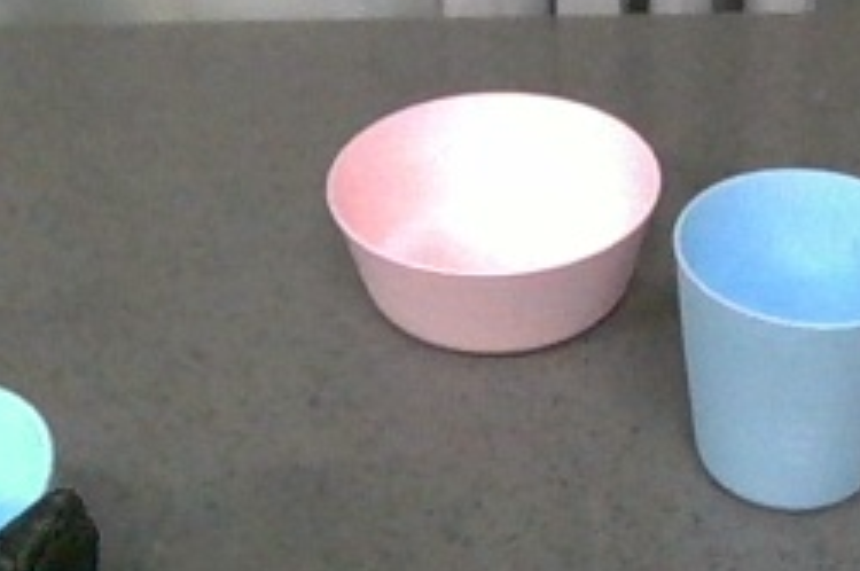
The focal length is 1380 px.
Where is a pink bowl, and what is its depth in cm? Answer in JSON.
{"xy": [493, 208], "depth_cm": 55.4}
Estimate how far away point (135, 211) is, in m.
0.578
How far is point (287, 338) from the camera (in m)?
0.503
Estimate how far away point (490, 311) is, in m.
0.468
